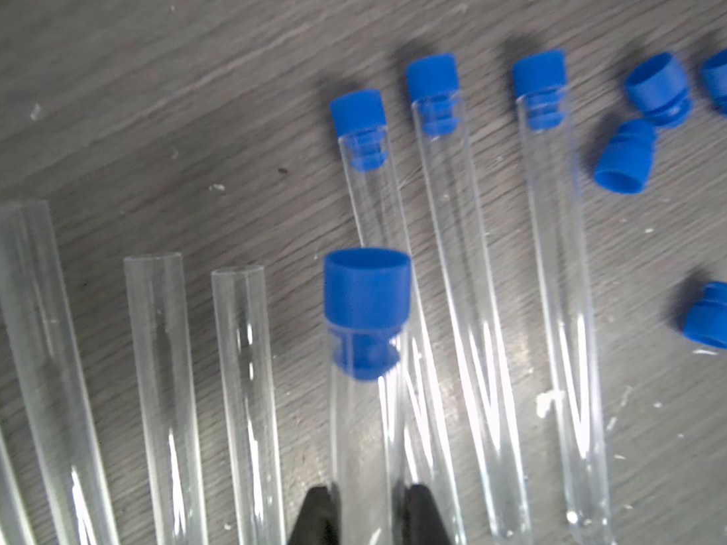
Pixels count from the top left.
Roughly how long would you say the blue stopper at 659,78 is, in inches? 1
